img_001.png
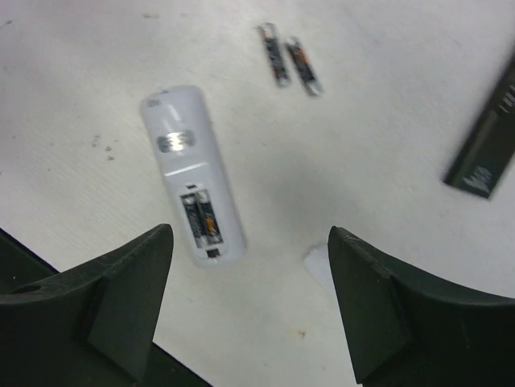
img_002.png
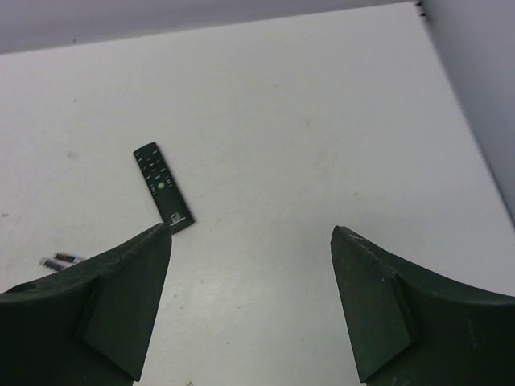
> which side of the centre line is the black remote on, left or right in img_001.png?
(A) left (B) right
(B) right
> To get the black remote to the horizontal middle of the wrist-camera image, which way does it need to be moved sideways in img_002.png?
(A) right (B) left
(A) right
